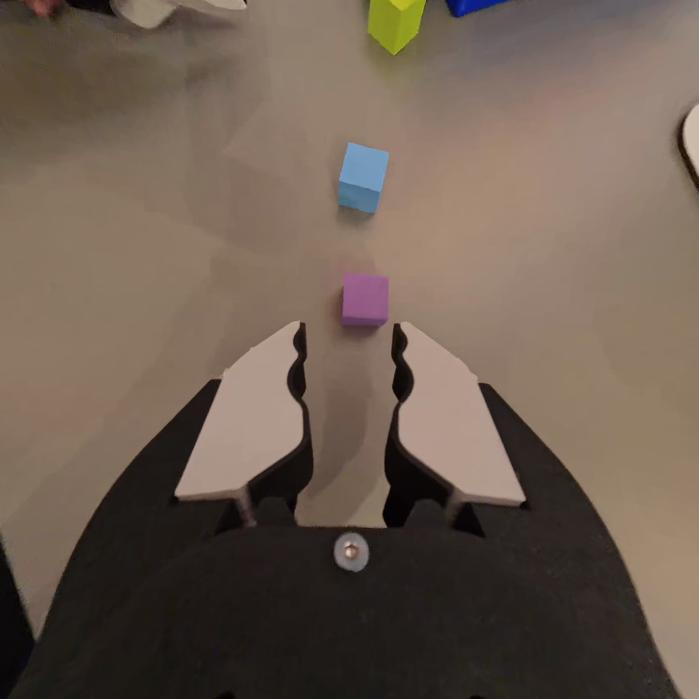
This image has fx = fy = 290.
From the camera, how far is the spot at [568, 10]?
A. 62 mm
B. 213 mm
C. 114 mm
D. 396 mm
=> B. 213 mm
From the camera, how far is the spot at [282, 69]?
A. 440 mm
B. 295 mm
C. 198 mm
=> C. 198 mm
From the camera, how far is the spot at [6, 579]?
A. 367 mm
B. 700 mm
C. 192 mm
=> C. 192 mm
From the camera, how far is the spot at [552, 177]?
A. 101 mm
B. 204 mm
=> B. 204 mm
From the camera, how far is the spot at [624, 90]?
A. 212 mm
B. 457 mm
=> A. 212 mm
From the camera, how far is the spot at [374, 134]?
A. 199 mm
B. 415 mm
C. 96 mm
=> A. 199 mm
